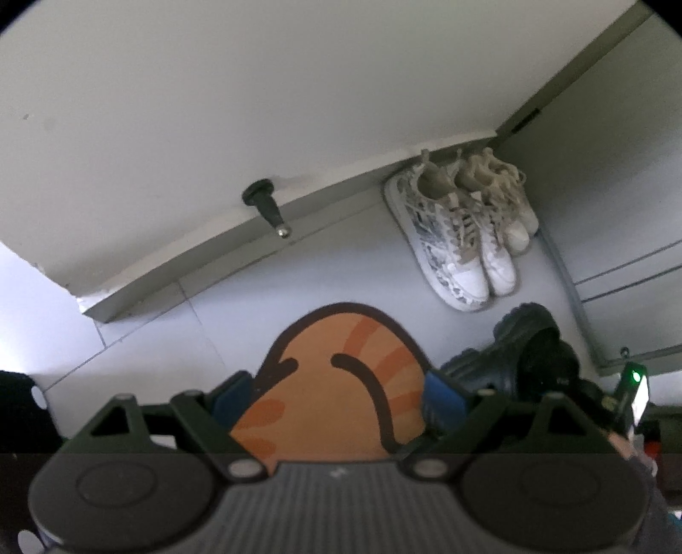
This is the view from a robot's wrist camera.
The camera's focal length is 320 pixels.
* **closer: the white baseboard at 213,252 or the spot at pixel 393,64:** the spot at pixel 393,64
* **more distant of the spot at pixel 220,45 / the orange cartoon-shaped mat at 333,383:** the orange cartoon-shaped mat at 333,383
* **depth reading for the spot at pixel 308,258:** 19 inches
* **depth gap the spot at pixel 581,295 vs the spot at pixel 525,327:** 11 inches
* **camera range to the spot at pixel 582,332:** 28 inches
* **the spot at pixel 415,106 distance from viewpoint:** 14 inches
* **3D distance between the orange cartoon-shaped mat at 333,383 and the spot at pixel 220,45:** 16 inches
